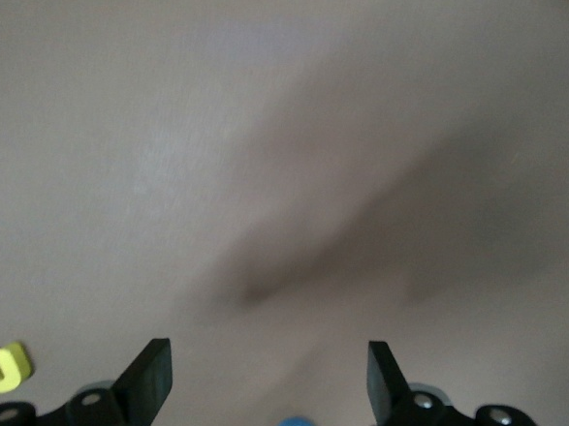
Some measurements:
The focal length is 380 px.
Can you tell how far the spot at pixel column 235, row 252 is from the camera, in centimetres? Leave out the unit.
19.6
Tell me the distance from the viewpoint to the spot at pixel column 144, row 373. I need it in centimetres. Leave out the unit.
12.7
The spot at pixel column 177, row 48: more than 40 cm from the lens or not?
No
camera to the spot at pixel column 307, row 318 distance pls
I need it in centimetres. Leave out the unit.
20.1
